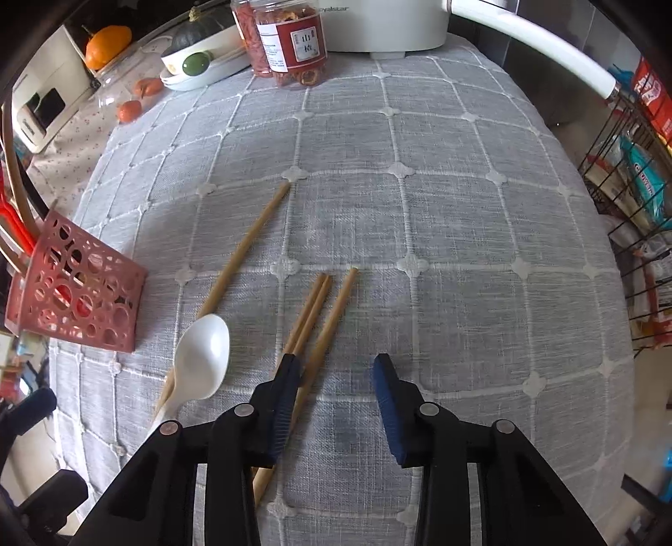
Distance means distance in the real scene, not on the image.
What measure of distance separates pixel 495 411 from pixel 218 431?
0.428 ft

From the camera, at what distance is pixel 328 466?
0.113 meters

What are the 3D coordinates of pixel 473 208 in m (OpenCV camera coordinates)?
(0.086, -0.055, 0.142)

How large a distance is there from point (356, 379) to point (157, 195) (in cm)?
22.1

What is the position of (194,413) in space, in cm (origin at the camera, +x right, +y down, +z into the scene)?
(-8.6, 7.1, 12.7)

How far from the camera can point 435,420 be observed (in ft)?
0.232

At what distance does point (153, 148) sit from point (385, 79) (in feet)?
0.849

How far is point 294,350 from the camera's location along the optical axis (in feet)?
0.426

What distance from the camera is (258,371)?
130mm

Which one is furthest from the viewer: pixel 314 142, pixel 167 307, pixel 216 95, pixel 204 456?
pixel 216 95

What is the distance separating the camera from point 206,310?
0.140 metres

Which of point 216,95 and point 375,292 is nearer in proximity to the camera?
point 375,292

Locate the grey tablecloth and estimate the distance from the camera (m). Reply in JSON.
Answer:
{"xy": [462, 219], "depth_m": 0.141}

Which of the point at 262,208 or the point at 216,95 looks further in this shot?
the point at 216,95

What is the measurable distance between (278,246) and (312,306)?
0.140ft

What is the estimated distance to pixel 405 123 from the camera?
0.166 meters

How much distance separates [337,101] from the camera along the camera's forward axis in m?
0.181

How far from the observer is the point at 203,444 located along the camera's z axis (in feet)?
0.214
